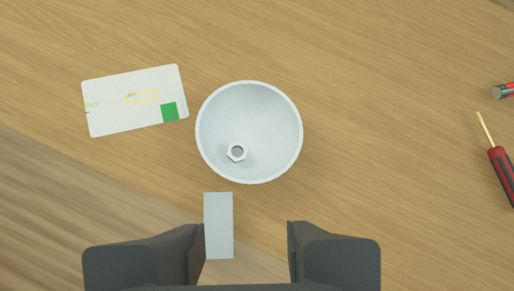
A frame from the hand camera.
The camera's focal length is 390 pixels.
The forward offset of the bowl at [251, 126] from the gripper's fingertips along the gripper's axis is 209 mm.
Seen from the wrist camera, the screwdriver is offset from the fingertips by 220 mm to the right.
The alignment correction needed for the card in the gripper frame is 111 mm to the left and 46 mm up.
